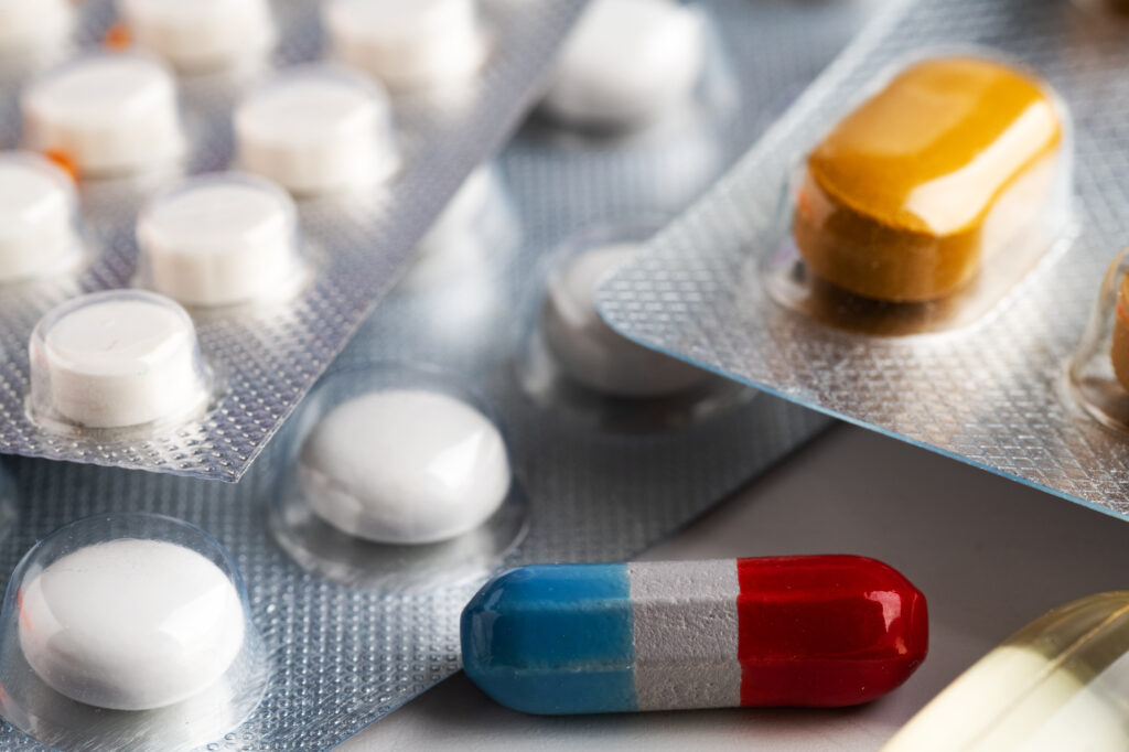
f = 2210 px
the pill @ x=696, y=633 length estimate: 0.019 meters
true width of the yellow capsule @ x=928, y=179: 0.009 meters
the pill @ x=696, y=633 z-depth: 0.089 meters
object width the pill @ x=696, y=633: 0.006 meters
